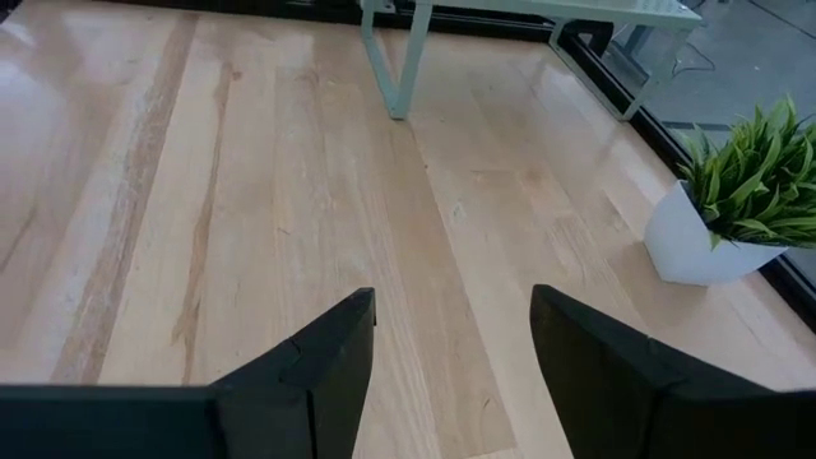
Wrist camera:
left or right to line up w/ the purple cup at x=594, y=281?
can't see any purple cup
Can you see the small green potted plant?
yes
